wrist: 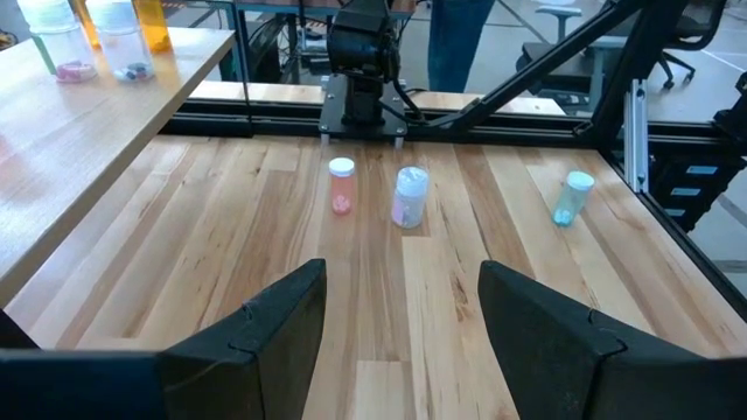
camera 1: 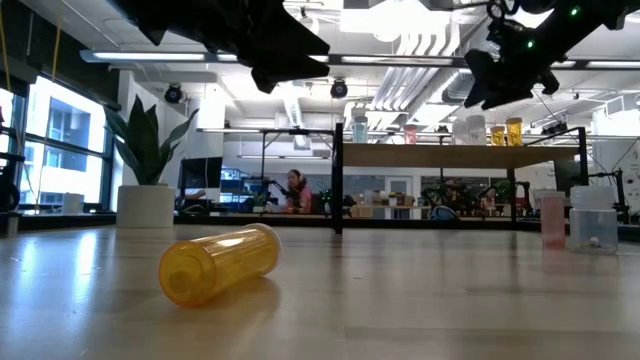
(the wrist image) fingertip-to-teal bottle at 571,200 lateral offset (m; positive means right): +0.20
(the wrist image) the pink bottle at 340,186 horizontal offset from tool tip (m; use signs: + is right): -0.05
